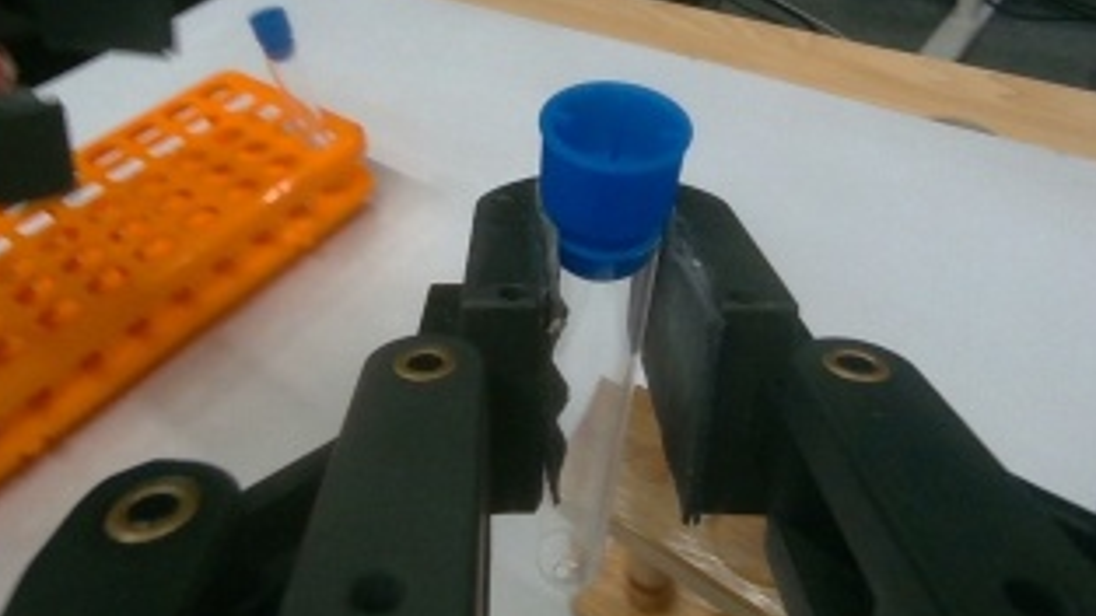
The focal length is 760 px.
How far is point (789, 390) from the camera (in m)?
0.065
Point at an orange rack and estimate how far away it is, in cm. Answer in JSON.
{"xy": [64, 288], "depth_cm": 31.1}
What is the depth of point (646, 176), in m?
0.067
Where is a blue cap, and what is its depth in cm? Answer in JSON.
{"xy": [618, 127], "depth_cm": 7.1}
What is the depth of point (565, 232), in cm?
7.4
